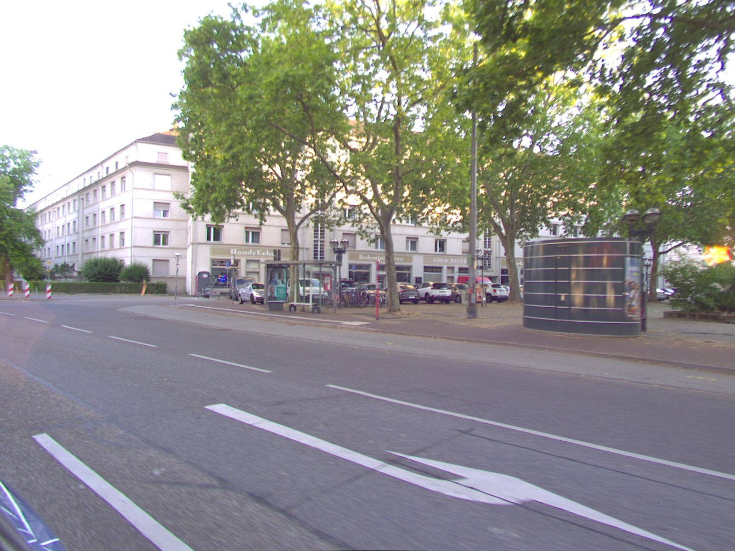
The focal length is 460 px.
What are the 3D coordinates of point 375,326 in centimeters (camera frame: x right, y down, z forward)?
(30, 182, 1680)

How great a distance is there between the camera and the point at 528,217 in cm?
4150

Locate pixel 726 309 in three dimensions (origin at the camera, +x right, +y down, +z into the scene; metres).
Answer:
(15.33, 1.41, 19.29)

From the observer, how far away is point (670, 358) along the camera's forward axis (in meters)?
9.93

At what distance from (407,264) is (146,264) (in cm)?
2798

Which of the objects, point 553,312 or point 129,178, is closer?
point 553,312

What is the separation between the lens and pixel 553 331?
13377 mm

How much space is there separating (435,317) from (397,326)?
418cm

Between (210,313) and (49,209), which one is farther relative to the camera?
(49,209)

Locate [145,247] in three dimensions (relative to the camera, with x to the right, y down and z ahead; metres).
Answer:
(-23.48, -2.85, 49.05)

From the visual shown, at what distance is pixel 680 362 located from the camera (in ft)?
31.3

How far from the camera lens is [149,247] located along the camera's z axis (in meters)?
49.2

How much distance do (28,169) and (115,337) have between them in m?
54.9

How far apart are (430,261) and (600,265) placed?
4018 cm

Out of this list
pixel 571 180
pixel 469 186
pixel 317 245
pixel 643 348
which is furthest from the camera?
pixel 317 245

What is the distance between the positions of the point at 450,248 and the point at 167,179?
32584 millimetres

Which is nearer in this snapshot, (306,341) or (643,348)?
(643,348)

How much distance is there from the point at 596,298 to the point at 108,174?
59.3m

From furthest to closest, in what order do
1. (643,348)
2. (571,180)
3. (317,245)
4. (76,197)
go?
(76,197)
(317,245)
(571,180)
(643,348)

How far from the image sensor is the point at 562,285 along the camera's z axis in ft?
43.3

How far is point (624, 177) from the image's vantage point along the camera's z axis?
18092 mm

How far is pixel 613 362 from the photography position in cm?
985

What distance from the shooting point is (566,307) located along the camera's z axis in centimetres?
1309
